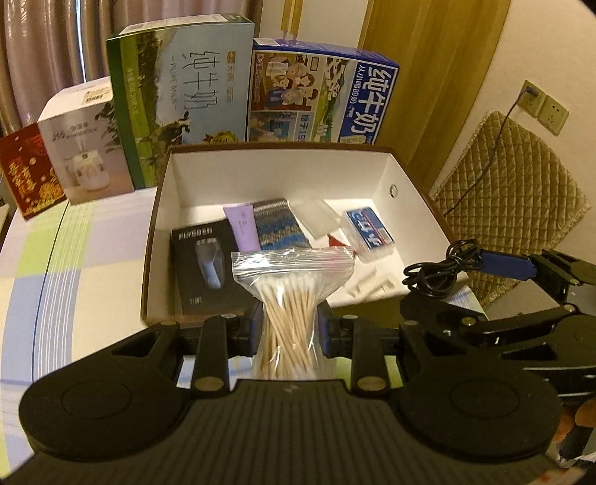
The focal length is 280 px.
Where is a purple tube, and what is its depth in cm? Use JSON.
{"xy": [242, 228], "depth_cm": 36.5}
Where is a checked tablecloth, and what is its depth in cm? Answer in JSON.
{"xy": [67, 261], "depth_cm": 32.3}
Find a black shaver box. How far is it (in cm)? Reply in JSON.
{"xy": [207, 265], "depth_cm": 31.2}
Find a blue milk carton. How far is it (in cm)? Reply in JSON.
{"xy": [320, 101], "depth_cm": 45.8}
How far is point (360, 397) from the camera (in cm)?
5.6
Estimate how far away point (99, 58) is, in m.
0.80
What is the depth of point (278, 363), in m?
0.13
